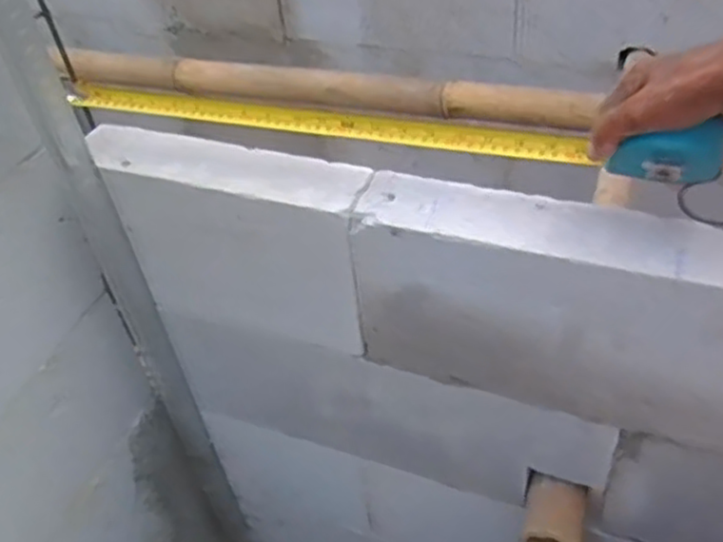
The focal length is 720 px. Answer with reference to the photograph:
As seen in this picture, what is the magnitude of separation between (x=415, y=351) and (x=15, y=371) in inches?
16.94

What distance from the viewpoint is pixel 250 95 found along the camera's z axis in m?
1.60

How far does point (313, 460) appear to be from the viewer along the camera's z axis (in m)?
0.98

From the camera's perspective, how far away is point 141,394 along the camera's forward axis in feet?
3.25

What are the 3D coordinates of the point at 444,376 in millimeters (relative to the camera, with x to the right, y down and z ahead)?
(85, 107, 740)

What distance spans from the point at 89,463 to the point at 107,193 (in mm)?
388

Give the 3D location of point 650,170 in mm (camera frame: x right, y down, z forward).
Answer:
(212, -74, 536)

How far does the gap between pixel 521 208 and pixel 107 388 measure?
59.1cm

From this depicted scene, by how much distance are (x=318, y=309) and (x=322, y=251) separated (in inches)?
3.51

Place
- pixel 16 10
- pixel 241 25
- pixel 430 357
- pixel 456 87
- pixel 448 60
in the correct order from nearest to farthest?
pixel 16 10 → pixel 430 357 → pixel 456 87 → pixel 448 60 → pixel 241 25

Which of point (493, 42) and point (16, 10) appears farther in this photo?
point (493, 42)

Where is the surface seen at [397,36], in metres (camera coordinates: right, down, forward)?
(0.086, -0.565, 1.746)

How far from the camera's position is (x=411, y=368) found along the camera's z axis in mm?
751

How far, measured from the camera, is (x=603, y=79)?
161.4 cm

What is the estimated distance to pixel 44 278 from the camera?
78.6 centimetres

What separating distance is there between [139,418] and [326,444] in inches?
10.50

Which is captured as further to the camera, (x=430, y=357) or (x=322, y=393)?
(x=322, y=393)

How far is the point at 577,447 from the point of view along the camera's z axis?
2.402 feet

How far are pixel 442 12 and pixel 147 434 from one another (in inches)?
44.95

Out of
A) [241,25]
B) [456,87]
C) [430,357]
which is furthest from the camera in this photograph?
[241,25]

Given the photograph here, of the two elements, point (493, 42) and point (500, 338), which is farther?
point (493, 42)

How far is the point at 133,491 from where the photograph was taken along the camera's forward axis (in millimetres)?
1025

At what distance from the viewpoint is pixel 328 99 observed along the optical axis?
1482 mm
